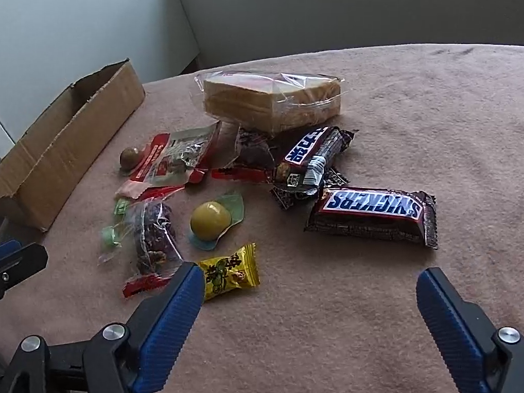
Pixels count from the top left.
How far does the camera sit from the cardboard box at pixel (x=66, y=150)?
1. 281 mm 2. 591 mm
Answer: 1. 281 mm
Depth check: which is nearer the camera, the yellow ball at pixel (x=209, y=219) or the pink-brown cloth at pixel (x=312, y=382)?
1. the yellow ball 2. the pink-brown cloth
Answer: 2. the pink-brown cloth
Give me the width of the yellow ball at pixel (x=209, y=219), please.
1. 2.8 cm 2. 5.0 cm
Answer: 1. 2.8 cm
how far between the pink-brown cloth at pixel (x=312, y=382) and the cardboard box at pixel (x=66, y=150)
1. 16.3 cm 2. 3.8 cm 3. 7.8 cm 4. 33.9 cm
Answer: 4. 33.9 cm
